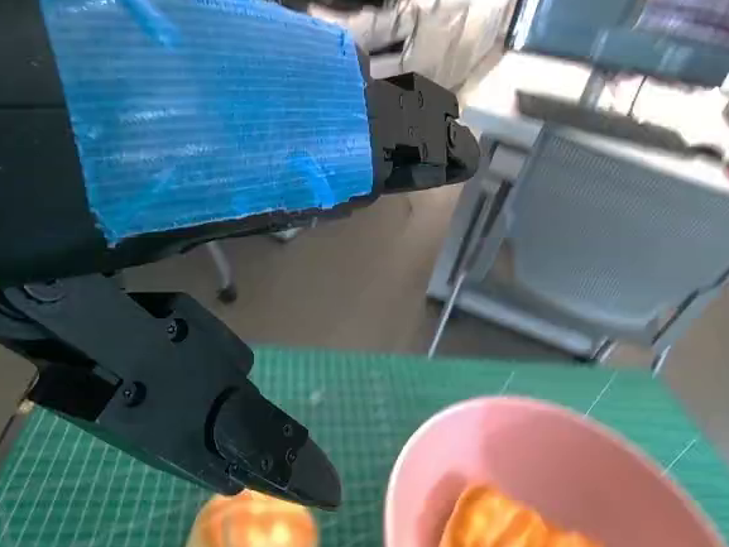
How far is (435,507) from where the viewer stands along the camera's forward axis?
1.031 ft

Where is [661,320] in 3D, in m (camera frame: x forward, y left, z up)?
(0.980, -0.601, -0.095)

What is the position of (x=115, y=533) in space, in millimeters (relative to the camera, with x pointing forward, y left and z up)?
(295, 149, -156)

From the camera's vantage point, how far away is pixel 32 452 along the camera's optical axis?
1.067ft

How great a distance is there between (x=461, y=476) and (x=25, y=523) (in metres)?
0.266

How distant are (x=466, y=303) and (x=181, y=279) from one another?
79.4 centimetres

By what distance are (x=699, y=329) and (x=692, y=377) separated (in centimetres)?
29.9

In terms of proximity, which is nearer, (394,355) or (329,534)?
(329,534)

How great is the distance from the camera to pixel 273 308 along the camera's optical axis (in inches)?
52.05

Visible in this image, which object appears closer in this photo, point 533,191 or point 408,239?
point 533,191

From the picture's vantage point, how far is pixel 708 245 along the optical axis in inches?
32.30

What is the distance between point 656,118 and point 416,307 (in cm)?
75.6

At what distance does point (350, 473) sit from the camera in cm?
35.9

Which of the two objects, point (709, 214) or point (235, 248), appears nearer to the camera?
point (709, 214)

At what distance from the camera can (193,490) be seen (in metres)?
0.325

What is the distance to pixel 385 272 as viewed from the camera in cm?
155.4

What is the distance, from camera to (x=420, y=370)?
45.4cm

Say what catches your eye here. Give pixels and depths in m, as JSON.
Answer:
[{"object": "bun", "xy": [253, 538], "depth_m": 0.260}, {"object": "bread", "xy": [518, 543], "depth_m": 0.276}, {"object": "bowl", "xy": [531, 442], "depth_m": 0.331}]
